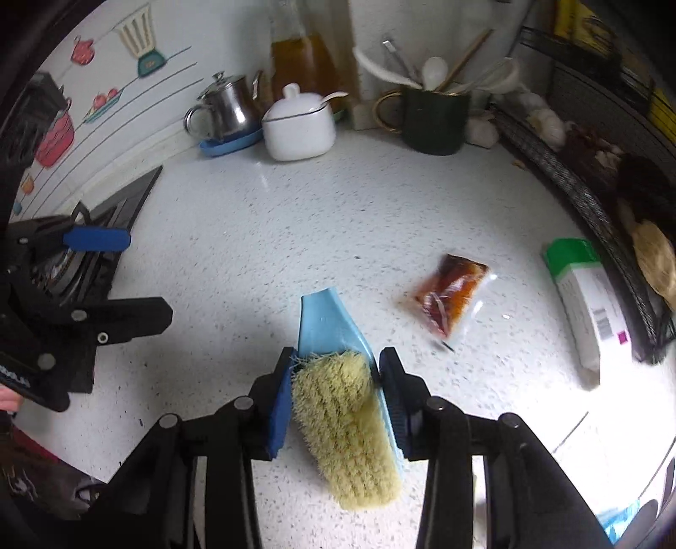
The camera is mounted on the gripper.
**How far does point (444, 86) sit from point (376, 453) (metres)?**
Approx. 0.358 m

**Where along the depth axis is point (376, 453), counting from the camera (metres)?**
Approx. 0.094 m

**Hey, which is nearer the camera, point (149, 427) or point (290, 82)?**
Point (149, 427)

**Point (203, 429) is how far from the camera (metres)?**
Approx. 0.064 m

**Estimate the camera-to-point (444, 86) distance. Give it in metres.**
Approx. 0.223 m

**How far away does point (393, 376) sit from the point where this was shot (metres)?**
Approx. 0.089 m

